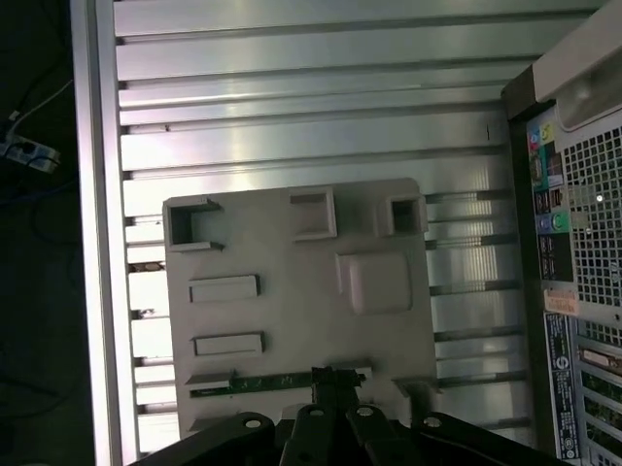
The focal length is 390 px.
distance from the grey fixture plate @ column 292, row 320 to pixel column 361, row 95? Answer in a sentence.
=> That's roughly 0.203 m.
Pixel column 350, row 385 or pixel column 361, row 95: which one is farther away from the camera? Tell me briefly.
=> Pixel column 361, row 95.
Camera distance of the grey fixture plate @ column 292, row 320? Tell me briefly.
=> Maybe 0.319 m.
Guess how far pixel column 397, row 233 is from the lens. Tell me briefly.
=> About 0.317 m.
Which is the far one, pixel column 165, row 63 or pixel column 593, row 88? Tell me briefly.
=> Probably pixel column 165, row 63.
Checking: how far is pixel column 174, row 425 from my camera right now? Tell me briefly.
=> Roughly 0.321 m from the viewpoint.
